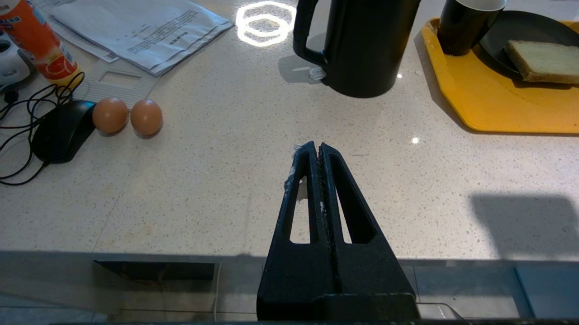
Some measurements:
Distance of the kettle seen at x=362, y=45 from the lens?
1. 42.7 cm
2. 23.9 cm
1
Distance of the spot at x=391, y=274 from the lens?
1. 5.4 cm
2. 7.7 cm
2
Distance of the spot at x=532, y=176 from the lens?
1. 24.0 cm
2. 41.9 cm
2
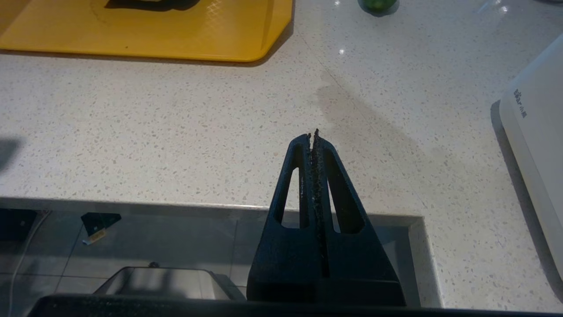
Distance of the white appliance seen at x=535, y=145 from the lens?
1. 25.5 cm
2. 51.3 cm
1
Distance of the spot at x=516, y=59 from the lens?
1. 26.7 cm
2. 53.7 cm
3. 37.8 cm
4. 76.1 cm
3
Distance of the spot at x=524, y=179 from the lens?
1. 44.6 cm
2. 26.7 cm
2
